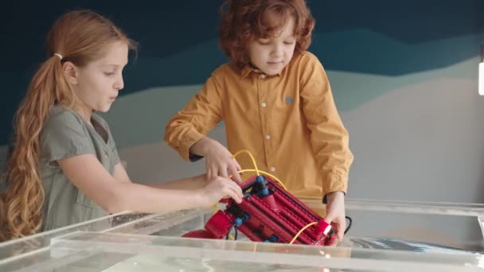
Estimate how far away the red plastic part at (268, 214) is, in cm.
122.8
